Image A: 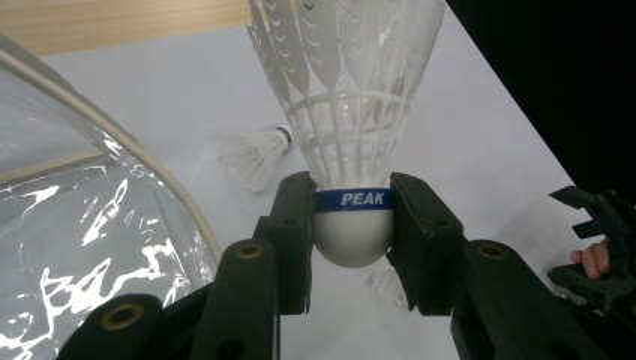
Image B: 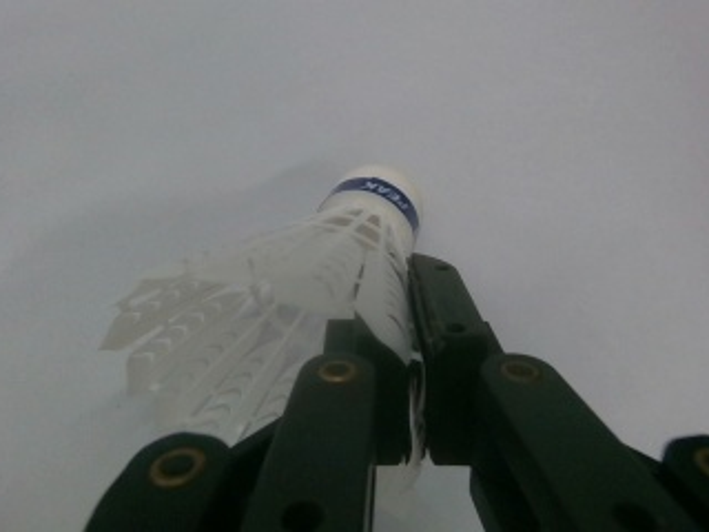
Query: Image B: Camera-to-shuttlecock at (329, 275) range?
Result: 10.1cm
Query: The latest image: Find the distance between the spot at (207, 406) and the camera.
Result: 10.0cm
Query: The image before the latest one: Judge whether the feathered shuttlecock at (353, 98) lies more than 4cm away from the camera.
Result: yes
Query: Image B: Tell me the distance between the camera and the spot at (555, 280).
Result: 16.2cm
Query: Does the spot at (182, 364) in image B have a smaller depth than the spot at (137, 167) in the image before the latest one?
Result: yes
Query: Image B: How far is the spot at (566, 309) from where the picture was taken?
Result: 16.0cm
